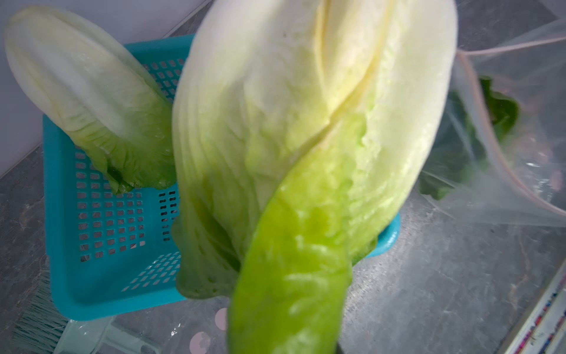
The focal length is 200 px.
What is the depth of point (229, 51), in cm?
6.0
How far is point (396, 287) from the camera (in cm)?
30.8
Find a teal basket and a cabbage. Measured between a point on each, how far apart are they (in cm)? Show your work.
Teal basket: at (113, 252), depth ~ 24.0 cm
Cabbage: at (77, 74), depth ~ 17.6 cm
Gap in the image plane ~ 17.3 cm
Depth gap = 24.0 - 17.6 = 6.4 cm
Total distance = sqrt(gap in the image plane**2 + depth gap**2) = sqrt(17.3**2 + 6.4**2) = 18.4 cm
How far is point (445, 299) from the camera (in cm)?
31.0
